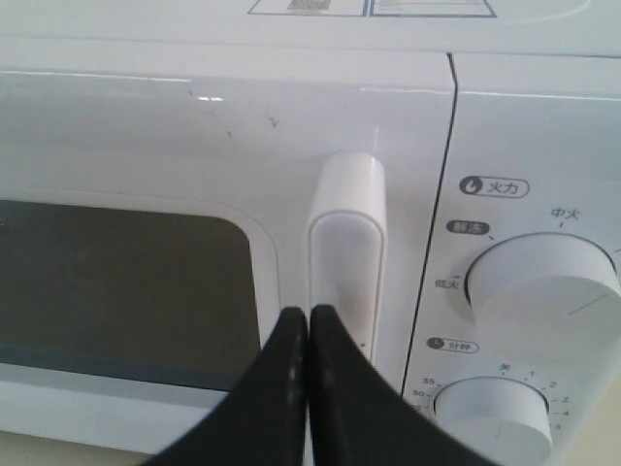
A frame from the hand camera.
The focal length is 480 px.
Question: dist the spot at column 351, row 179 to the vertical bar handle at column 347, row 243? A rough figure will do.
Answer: approximately 18 millimetres

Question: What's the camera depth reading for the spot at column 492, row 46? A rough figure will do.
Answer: approximately 150 millimetres

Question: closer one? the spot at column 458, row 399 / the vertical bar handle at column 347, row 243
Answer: the vertical bar handle at column 347, row 243

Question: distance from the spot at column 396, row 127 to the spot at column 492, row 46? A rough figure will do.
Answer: approximately 44 millimetres

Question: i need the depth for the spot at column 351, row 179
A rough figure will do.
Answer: approximately 133 millimetres

